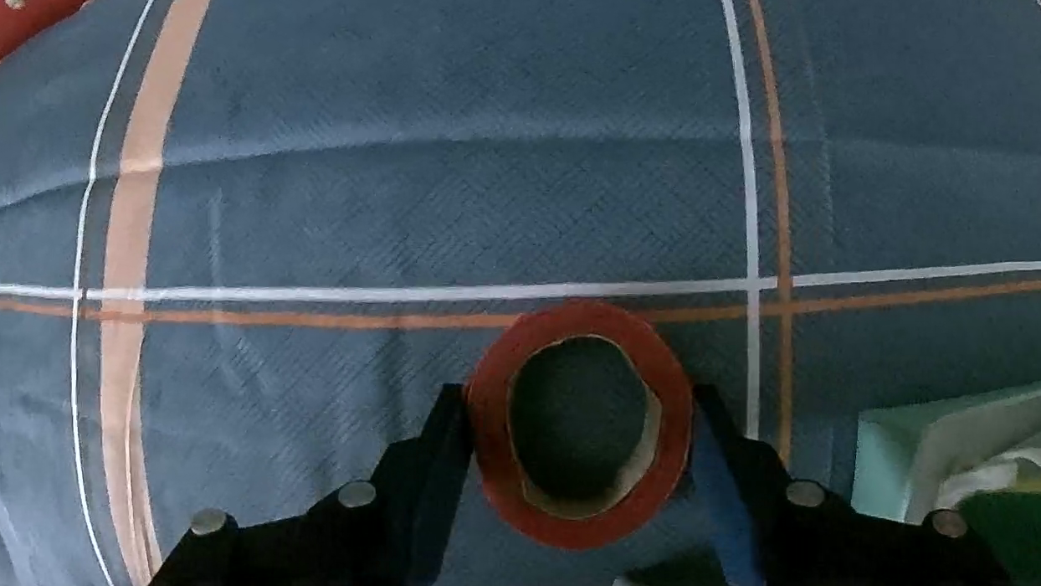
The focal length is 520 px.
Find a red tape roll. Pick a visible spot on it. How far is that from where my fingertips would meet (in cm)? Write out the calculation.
Where the fingertips would meet: pixel (573, 399), depth ≈ 13.1 cm
Red tape roll: pixel (560, 523), depth ≈ 11.3 cm
Ahead = object depth - fingertip depth = 11.3 - 13.1 = -1.8 cm
Right of the fingertips ≈ -0.3 cm
Down from the fingertips ≈ 2.7 cm
Straight-line distance = sqrt(ahead^2 + right^2 + down^2) = sqrt((-1.8)^2 + (-0.3)^2 + 2.7^2) = 3.3 cm
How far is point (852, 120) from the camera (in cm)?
14.4
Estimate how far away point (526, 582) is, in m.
0.123
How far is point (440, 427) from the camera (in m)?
0.101
